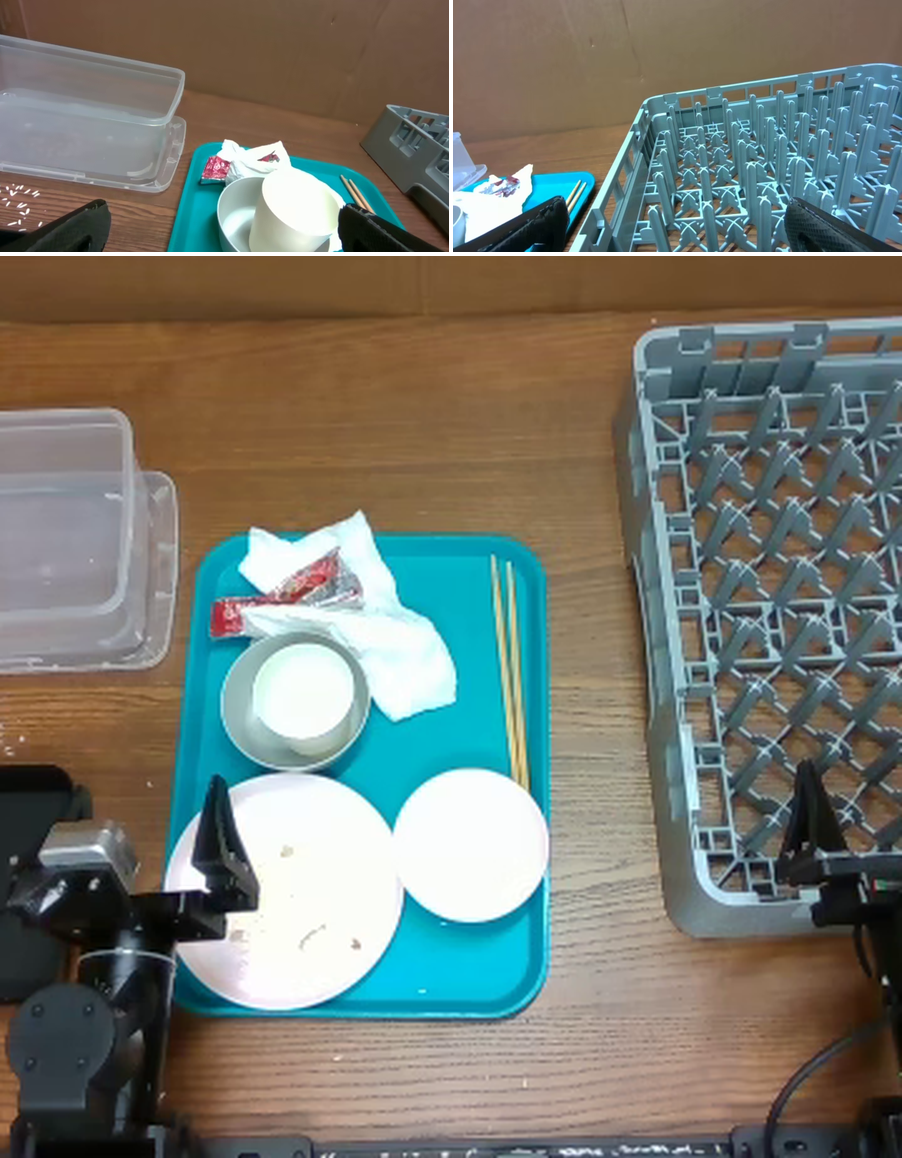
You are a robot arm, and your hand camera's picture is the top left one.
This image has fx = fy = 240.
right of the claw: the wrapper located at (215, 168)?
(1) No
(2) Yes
(1)
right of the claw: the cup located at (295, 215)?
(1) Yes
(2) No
(1)
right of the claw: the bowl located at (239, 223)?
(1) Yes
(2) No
(1)
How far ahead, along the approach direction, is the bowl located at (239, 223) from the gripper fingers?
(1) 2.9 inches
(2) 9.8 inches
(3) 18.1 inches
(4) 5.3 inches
(4)
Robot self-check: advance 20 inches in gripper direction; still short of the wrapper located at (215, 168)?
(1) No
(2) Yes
(1)
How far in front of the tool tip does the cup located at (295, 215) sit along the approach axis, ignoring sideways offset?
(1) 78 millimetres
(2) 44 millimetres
(1)
